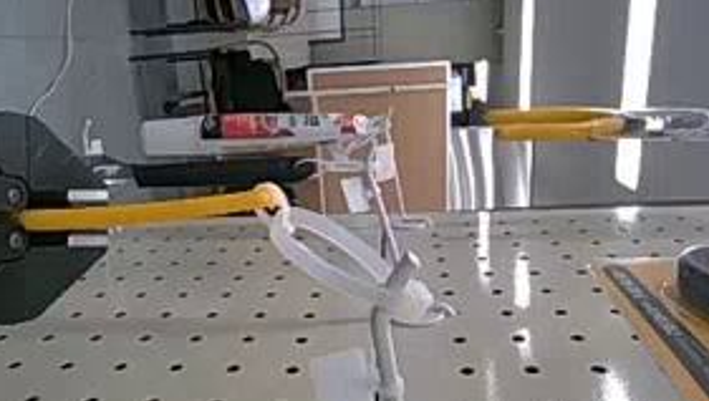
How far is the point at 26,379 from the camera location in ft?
0.869

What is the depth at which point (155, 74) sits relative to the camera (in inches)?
136.16

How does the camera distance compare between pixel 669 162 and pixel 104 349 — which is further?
pixel 669 162

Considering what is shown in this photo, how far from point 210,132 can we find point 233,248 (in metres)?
0.100

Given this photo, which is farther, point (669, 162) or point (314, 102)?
point (314, 102)

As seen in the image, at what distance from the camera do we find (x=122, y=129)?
9.743 ft

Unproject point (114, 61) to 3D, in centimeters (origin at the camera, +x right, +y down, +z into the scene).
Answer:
(-129.0, -74.6, 288.5)

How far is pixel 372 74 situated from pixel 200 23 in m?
1.155

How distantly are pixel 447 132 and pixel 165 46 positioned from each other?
2014 mm

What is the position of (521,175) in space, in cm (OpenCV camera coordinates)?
(132.6, -20.1, 447.9)

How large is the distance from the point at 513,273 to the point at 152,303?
9.47 inches

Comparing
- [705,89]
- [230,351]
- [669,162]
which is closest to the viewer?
[230,351]

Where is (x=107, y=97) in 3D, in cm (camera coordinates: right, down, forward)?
(-128.8, -53.8, 278.8)

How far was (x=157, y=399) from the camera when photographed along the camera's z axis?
0.806 feet

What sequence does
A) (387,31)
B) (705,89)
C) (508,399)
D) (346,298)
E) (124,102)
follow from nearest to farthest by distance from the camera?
1. (508,399)
2. (346,298)
3. (705,89)
4. (124,102)
5. (387,31)

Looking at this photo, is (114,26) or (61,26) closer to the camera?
(61,26)

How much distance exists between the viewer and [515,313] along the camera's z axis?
0.318 meters

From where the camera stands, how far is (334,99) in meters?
3.774

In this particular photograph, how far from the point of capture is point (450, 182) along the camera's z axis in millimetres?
3987

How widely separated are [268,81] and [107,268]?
10.310 feet

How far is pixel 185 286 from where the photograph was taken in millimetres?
373

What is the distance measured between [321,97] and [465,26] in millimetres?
2750

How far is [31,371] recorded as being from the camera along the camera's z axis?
272 millimetres
